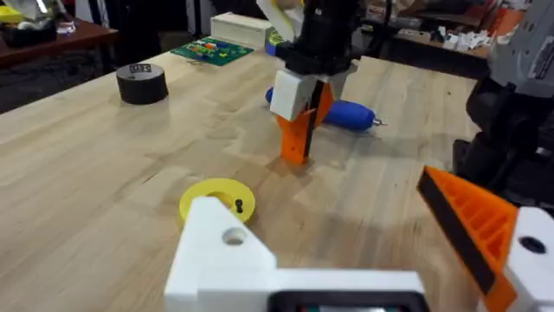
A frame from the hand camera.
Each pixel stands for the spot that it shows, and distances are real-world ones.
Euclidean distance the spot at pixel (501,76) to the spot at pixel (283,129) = 26.7 centimeters
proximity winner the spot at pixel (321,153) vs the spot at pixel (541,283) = the spot at pixel (541,283)
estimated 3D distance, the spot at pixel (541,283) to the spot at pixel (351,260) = 26.4 centimeters
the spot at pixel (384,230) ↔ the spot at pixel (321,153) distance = 16.3 centimeters
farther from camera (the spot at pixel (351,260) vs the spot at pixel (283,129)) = the spot at pixel (283,129)
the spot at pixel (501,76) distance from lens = 35.3 centimeters
